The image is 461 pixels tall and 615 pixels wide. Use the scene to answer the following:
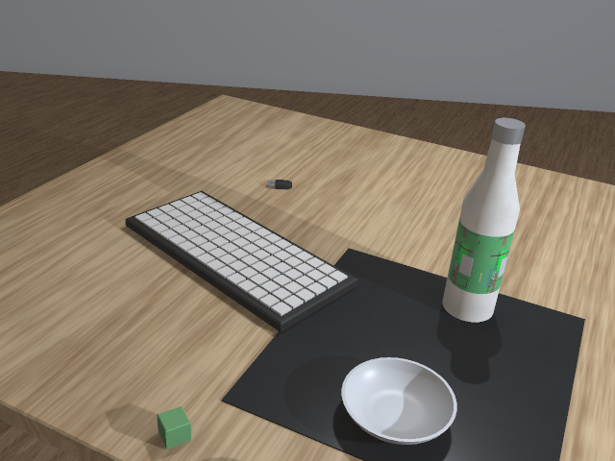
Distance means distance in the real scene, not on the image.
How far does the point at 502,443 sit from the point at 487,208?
233 mm

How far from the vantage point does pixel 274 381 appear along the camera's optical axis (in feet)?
2.130

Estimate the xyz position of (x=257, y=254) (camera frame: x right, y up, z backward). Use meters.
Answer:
(-0.063, -0.031, -0.814)

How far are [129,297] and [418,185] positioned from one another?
1.666 ft

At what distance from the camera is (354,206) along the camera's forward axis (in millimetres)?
977

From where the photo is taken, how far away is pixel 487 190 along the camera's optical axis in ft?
2.229

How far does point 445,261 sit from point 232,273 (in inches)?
11.20

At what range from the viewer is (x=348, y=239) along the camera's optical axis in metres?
0.895

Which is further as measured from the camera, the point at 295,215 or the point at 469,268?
the point at 295,215

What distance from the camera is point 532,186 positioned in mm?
1074

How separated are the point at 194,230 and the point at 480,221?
1.217ft

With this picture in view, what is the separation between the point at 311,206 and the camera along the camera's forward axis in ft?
3.180

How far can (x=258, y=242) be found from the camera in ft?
2.755

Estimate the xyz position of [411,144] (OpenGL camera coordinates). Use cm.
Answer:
(19.1, 15.8, -119.8)

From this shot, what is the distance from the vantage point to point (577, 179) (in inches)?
43.73

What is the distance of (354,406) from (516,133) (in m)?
0.311

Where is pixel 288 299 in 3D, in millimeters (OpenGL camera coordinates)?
(-21, -78, -740)

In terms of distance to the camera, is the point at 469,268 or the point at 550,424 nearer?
the point at 550,424

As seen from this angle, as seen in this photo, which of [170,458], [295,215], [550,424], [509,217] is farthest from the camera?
[295,215]

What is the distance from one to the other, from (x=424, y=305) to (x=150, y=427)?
13.59 inches

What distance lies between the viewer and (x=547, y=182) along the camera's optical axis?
109.1 cm

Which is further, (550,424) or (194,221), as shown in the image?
(194,221)

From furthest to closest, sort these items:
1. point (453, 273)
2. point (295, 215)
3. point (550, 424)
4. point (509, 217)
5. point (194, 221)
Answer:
1. point (295, 215)
2. point (194, 221)
3. point (453, 273)
4. point (509, 217)
5. point (550, 424)
